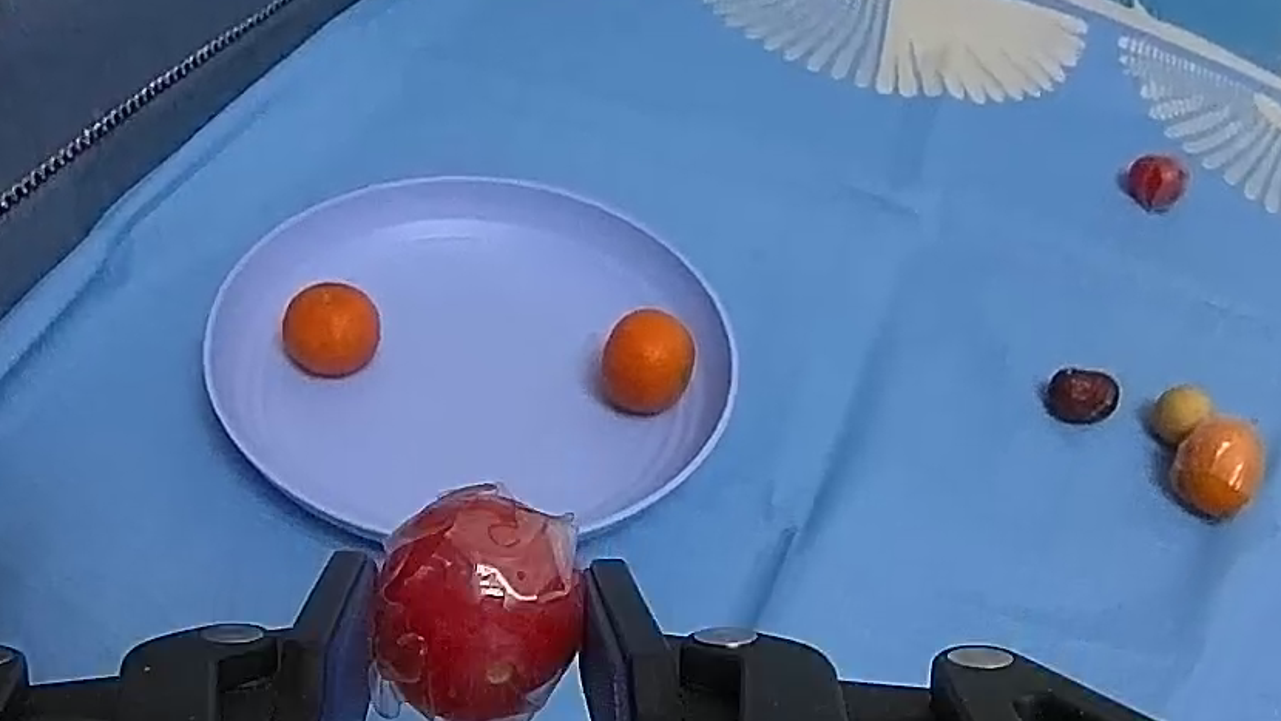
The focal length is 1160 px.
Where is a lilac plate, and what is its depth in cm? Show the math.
Pixel: (503, 286)
Endpoints: (204, 365), (733, 349)
Size in pixels = √((733 − 204)² + (365 − 349)²) = 529 px
Actual size ≈ 19.7 cm
Distance = focal length × actual size ÷ size in pixels = 1160 × 19.7 ÷ 529 = 43.2 cm
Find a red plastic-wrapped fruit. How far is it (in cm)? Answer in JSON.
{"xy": [477, 619], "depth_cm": 12.7}
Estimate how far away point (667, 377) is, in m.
0.41
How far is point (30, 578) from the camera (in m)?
0.37
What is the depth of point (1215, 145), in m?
0.59
